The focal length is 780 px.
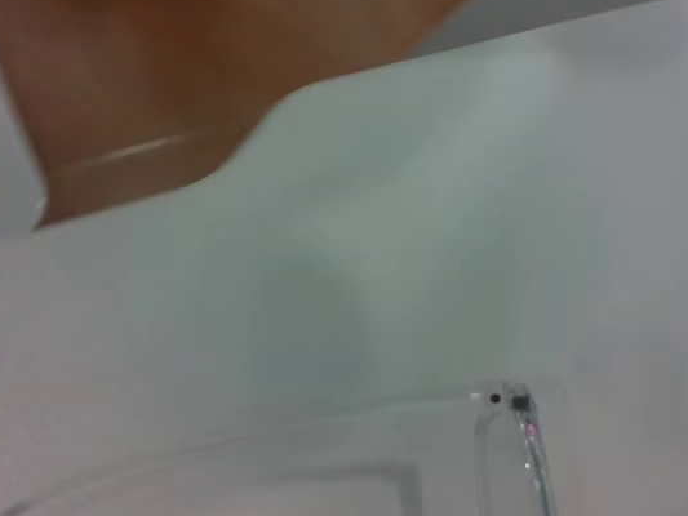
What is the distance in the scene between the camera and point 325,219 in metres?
0.262

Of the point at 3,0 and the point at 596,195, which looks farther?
the point at 3,0

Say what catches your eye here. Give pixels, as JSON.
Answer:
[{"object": "glasses", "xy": [514, 403]}]

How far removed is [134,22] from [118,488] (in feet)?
2.202

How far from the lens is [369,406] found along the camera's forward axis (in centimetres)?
26.3

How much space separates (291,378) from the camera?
0.824 ft

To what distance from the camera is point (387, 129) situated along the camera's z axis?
0.907 ft

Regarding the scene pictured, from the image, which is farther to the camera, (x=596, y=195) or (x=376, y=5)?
(x=376, y=5)

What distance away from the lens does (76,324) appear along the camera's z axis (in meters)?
0.224

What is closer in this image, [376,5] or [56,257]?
[56,257]

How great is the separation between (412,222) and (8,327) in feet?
0.443

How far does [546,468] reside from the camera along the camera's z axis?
29.3 centimetres

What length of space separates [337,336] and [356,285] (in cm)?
1.9

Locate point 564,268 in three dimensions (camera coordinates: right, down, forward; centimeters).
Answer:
(8.6, 0.4, 30.7)

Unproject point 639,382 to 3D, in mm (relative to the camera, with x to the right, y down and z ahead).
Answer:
(119, 50, 318)

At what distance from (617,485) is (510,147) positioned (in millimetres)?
138

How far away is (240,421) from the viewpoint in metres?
0.242

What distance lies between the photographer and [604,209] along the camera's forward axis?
0.319 metres
